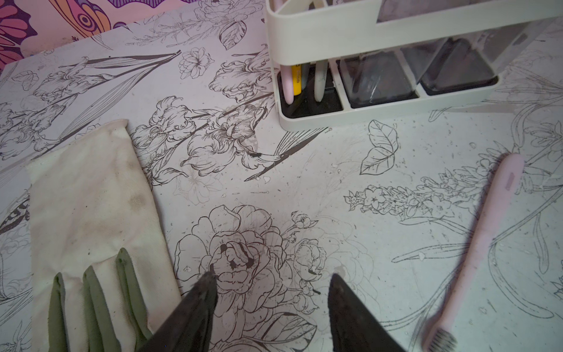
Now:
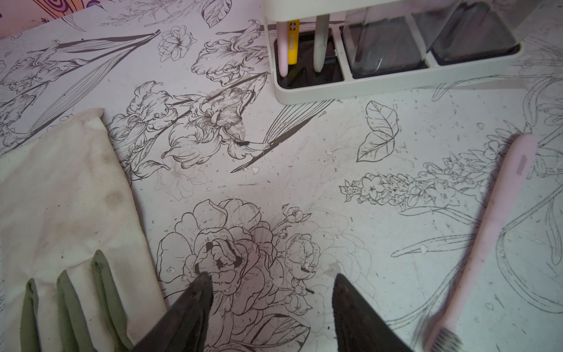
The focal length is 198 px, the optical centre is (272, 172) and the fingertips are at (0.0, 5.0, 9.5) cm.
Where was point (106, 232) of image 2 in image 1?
[130, 232]
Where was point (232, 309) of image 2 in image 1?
[244, 307]
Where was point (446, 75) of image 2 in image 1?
[435, 104]
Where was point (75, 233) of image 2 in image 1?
[101, 232]
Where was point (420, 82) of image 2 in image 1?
[412, 110]
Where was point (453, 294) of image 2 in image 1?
[449, 298]
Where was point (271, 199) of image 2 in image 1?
[281, 206]
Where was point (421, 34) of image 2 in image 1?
[410, 68]
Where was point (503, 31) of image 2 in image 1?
[483, 64]
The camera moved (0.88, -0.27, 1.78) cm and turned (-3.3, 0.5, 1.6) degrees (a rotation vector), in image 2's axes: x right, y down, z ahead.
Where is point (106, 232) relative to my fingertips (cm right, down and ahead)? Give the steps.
Same point in image 1: (130, 232)
Lens distortion: small
With the camera's turn undone = (130, 232) rotated by (3.3, -0.5, -1.6) degrees = (131, 224)
Disparity in x = 131 − 106 = 25 px
Pixels from centre = 131 − 272 = -141 px
Depth = (focal length × move right − pixels from centre × move ahead) / disparity = (198 × 0.88 − (-141) × 1.78) / 25 = (174.24 − (-250.98)) / 25 = 425.22 / 25 = 17.0 cm
Right of the camera ≈ -14.3 cm
Down from the camera ≈ 4.9 cm
From the fingertips = (right, down, depth) − fingertips = (-14.3, 4.9, 17.0) − (0.0, 5.0, 9.5) = (-14.3, -0.1, 7.5) cm
Would closing now pinch that exact spot? no
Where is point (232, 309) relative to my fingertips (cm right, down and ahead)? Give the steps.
Same point in image 1: (244, 307)
Lens distortion: small
With the camera's turn undone = (244, 307) rotated by (3.3, -0.5, -1.6) degrees = (247, 292)
Disparity in y = 292 − 309 = -17 px
Pixels from centre = 292 − 172 = 120 px
Depth = (focal length × move down − pixels from centre × move ahead) / disparity = (198 × (-0.27) − 120 × 1.78) / (-17) = (-53.46 − 213.6) / (-17) = -267.06 / (-17) = 15.7 cm
Right of the camera ≈ -3.2 cm
Down from the camera ≈ 10.2 cm
From the fingertips = (right, down, depth) − fingertips = (-3.2, 10.2, 15.7) − (0.0, 5.0, 9.5) = (-3.2, 5.2, 6.2) cm
Would closing now pinch that exact spot? no
